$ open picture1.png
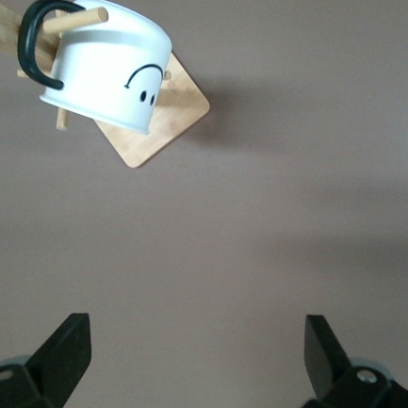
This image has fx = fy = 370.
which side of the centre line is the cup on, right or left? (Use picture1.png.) Left.
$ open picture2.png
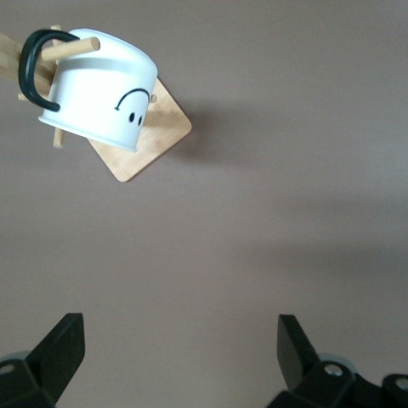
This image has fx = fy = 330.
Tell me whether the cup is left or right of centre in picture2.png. Left.
